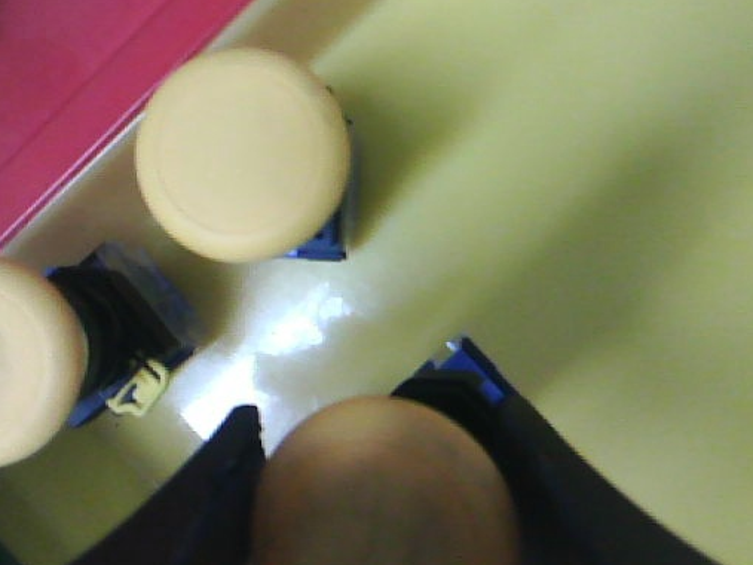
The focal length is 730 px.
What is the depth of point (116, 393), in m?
0.17
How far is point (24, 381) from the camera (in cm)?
13.3
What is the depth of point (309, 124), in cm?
13.1
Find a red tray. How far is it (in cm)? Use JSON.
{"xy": [70, 15], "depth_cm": 20.9}
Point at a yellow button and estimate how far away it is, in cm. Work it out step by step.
Location: (241, 156)
Edge pixels: (167, 80), (317, 231)
Apparent size = √((317 − 167)² + (231 − 80)²) = 213 px
True size ≈ 3.8 cm
Distance from the camera = focal length × true size / apparent size = 730 × 3.8 / 213 = 13.0 cm
